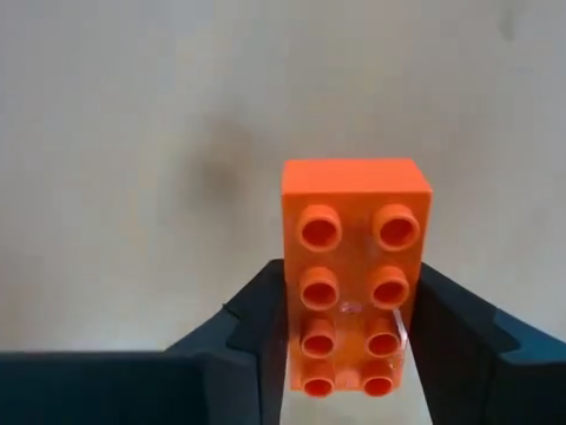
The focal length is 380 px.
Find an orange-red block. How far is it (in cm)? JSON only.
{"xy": [354, 224], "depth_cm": 8.1}
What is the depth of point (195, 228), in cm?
16.0
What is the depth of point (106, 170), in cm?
15.1
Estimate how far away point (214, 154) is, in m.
0.15
